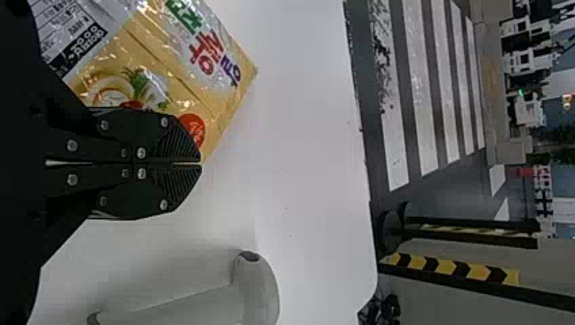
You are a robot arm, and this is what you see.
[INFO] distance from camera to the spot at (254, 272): 27 cm
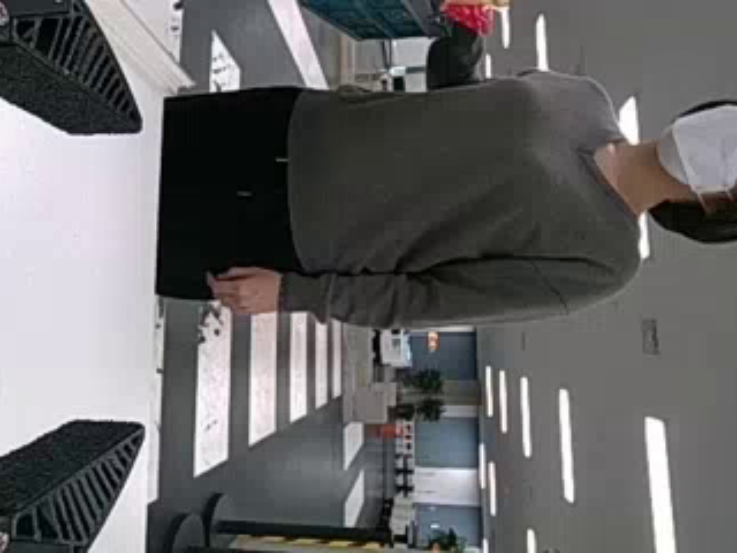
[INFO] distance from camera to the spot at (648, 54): 382 cm
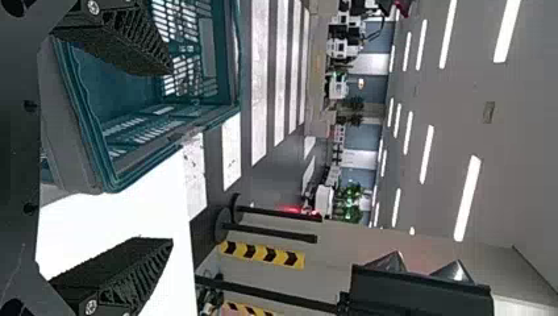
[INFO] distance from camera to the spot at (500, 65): 328 cm
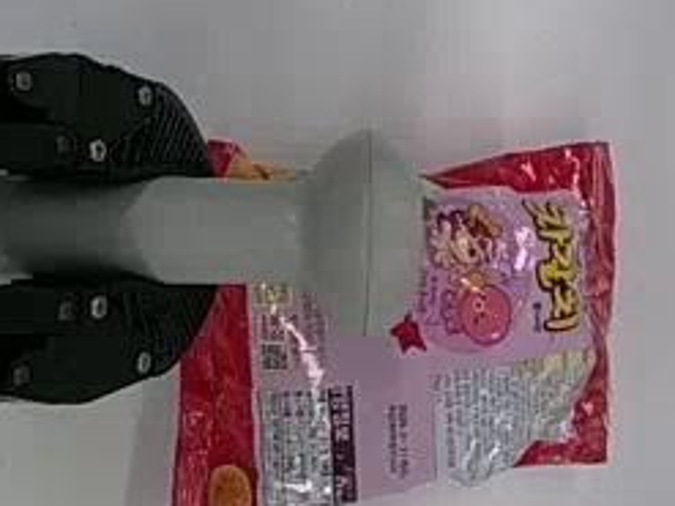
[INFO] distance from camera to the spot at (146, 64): 28 cm
